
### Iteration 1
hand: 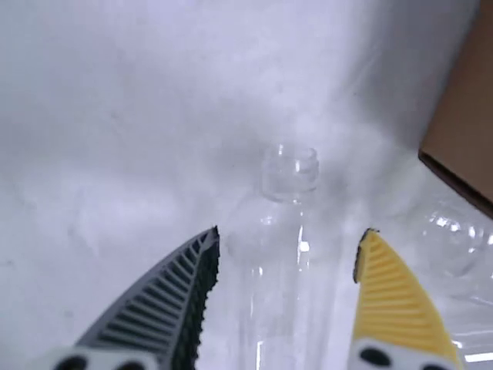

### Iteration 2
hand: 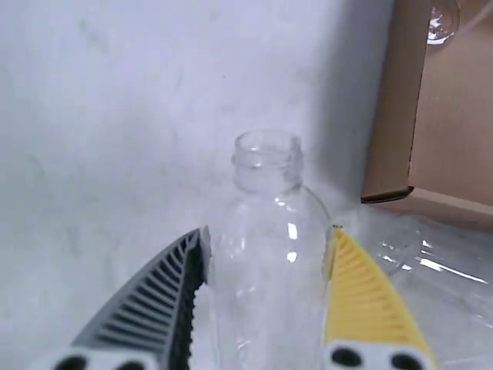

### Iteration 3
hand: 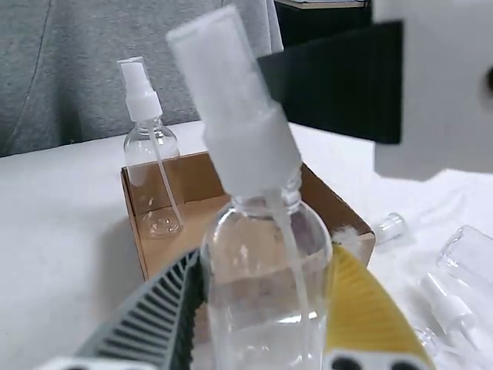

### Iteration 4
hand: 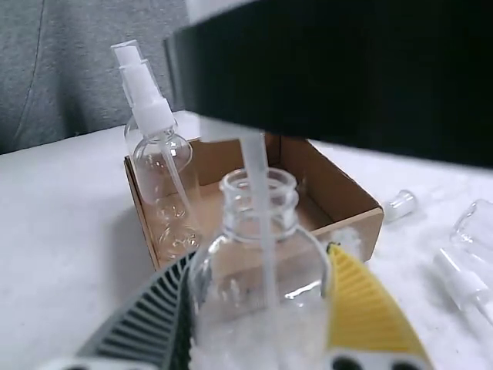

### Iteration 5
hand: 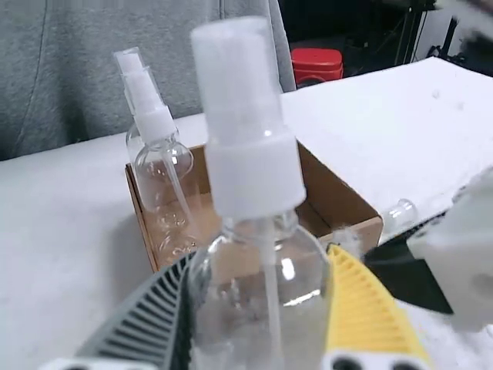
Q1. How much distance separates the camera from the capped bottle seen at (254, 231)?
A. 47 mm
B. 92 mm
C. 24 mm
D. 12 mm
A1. B.

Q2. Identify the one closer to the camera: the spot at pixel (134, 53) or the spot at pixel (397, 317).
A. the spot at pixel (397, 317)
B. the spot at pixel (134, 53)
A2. A.

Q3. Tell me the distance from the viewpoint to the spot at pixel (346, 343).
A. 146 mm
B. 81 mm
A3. B.

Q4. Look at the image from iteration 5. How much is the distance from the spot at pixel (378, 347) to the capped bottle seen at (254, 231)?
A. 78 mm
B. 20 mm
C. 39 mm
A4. C.

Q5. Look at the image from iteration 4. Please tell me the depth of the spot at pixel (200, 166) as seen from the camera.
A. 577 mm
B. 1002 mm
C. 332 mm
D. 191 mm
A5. C.

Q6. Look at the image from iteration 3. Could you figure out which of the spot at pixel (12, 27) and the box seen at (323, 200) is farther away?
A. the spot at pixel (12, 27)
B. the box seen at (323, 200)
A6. A.

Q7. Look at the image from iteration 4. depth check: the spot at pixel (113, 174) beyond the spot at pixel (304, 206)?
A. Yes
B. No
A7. A.

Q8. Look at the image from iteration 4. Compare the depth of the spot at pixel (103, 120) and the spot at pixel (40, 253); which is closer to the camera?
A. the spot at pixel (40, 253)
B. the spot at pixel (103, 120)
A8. A.

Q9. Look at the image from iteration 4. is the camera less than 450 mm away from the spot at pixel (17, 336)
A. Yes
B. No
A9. A.

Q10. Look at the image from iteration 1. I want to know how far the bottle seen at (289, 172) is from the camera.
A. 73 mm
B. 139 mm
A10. B.

